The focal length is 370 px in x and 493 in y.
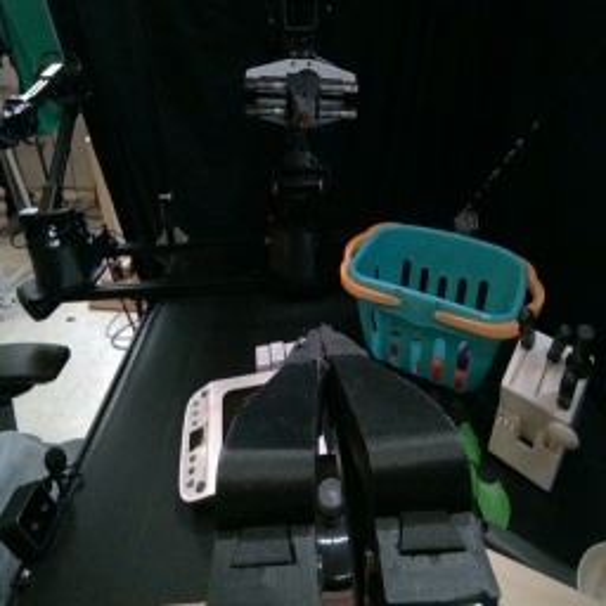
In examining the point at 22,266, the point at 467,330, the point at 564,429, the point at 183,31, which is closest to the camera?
the point at 564,429

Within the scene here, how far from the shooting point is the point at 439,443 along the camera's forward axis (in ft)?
0.244

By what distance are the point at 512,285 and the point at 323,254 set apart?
1.257 feet

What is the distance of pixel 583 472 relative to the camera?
1.527 feet

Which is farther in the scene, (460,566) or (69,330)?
(69,330)

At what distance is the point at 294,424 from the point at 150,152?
983 millimetres

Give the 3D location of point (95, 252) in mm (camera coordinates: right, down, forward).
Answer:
(-486, -85, 858)

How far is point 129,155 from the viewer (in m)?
0.931

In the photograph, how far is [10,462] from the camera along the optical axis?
1.837 ft

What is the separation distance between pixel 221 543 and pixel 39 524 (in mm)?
464

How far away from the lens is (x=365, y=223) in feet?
3.134

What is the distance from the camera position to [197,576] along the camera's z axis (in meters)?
0.390

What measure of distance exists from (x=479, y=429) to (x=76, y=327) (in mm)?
2390

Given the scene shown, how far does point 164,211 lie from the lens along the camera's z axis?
908 millimetres

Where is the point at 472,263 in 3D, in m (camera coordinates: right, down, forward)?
(0.277, -0.046, 0.613)

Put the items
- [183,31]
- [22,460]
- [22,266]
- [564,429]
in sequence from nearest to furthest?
[564,429], [22,460], [183,31], [22,266]

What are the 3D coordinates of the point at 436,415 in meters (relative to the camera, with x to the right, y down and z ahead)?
(0.029, 0.019, 0.083)

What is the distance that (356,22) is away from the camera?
802mm

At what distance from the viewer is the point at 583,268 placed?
642 mm

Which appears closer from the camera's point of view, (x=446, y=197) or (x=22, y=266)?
(x=446, y=197)

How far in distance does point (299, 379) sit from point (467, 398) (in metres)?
0.524

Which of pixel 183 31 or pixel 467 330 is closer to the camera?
pixel 467 330

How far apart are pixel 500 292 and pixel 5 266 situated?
10.411 ft
